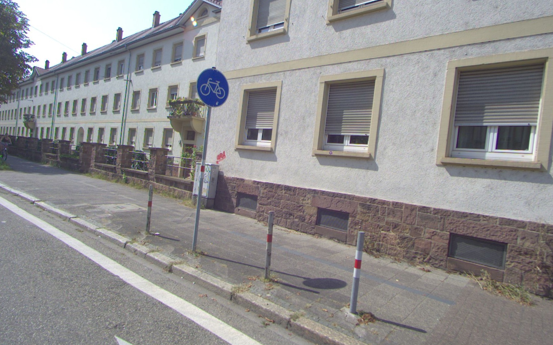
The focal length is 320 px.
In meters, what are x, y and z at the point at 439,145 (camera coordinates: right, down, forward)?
(2.93, -0.46, 5.79)

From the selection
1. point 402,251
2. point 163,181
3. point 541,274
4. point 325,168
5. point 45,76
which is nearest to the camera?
point 541,274

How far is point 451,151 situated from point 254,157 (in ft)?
15.6

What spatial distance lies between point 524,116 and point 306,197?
4.24 m

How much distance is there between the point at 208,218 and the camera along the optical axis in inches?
322

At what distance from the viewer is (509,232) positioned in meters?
5.05

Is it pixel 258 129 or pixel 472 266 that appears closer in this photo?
pixel 472 266

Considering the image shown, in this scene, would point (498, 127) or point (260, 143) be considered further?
point (260, 143)

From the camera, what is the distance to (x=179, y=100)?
1978cm

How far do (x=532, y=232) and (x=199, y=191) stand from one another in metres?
7.71

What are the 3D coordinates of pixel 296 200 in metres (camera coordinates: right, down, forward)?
(0.47, 0.65, 7.67)

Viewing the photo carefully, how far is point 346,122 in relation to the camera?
7182mm

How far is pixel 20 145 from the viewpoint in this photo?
85.3 ft

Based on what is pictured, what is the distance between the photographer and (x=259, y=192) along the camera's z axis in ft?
27.6

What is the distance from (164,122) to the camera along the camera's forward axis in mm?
22968

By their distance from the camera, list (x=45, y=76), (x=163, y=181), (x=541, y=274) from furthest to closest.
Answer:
(x=45, y=76), (x=163, y=181), (x=541, y=274)

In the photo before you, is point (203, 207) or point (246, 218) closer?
point (246, 218)

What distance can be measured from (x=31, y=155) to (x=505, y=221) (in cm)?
2780

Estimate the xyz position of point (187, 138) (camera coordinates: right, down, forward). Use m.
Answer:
(-6.00, -2.22, 21.41)

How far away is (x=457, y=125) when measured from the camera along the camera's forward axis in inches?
228

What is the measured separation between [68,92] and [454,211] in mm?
42523

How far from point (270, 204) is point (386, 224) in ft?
9.91

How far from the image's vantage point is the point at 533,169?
4966mm
